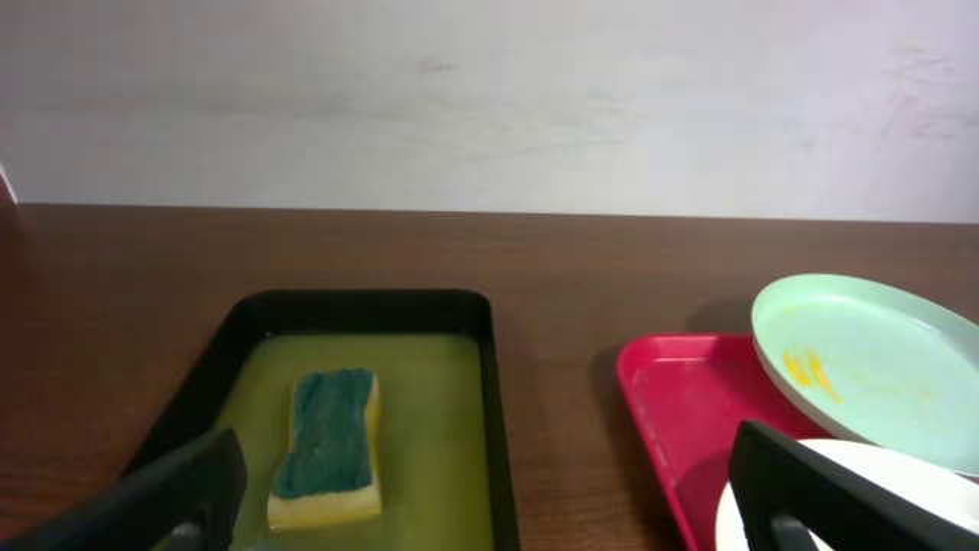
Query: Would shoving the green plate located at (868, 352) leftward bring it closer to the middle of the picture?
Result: yes
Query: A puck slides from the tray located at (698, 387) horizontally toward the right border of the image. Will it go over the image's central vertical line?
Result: no
